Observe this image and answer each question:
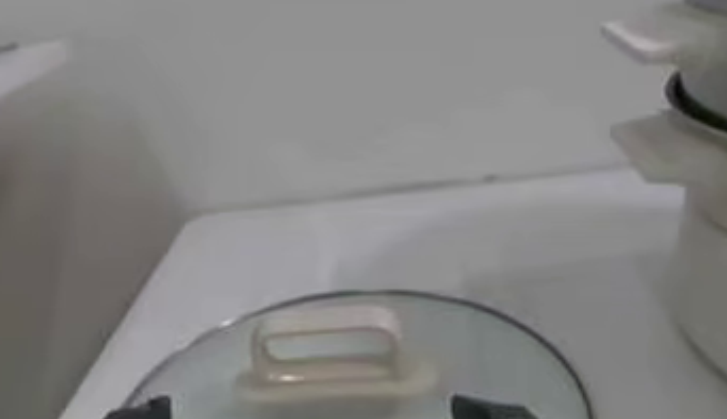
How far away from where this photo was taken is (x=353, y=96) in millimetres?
701

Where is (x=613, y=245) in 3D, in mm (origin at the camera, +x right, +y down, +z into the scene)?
(192, 29, 570)

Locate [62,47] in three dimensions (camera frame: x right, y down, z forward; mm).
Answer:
(-262, -141, 585)

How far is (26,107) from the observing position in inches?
27.82

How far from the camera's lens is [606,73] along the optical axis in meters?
0.689

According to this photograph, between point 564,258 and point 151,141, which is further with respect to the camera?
point 151,141

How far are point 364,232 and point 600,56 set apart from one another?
0.897 ft

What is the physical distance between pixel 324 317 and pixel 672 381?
198mm

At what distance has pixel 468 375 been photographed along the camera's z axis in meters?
0.430

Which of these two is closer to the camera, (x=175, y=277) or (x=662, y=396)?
(x=662, y=396)

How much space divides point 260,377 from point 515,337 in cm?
16.9

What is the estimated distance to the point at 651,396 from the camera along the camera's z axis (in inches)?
15.66

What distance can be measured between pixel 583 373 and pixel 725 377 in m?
0.072

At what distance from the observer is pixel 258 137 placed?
2.351 feet

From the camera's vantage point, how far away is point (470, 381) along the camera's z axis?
0.423 metres

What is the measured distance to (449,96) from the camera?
27.54 inches

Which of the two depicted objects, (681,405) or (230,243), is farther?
(230,243)
